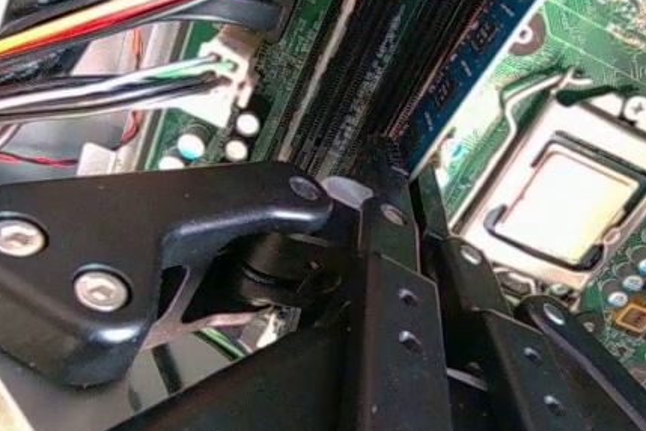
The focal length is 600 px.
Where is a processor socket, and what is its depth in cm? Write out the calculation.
Location: (577, 184)
Endpoints: (508, 268), (624, 122)
Span in the image = sqrt((624 - 508)^2 + (268 - 122)^2) = 186 px
Real span ≈ 5.5 cm
Distance from the camera = focal length * real span / span in the image = 600 * 5.5 / 186 = 17.7 cm
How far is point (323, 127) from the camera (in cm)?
16.6
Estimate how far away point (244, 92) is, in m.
0.147
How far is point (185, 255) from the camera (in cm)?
9.3
